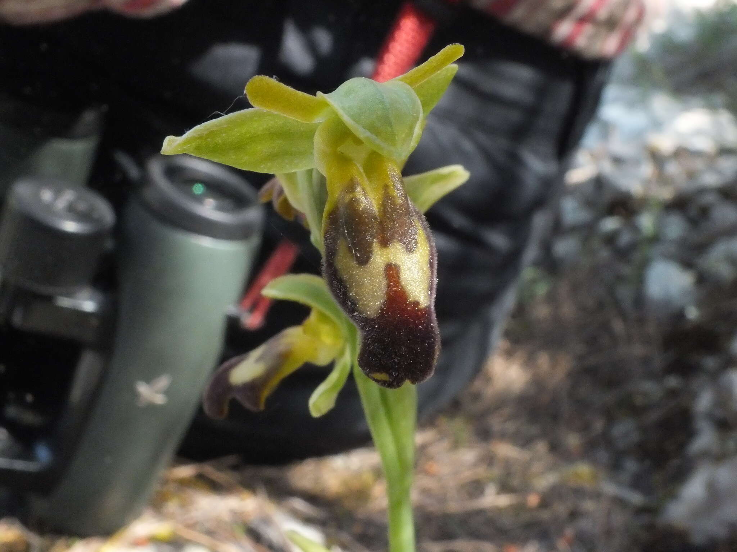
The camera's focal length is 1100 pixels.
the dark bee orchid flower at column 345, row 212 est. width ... 0.9 inches
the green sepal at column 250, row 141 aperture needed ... 0.2 inches
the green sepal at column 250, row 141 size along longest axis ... 0.4 inches
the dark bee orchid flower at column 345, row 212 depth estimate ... 3.2 inches
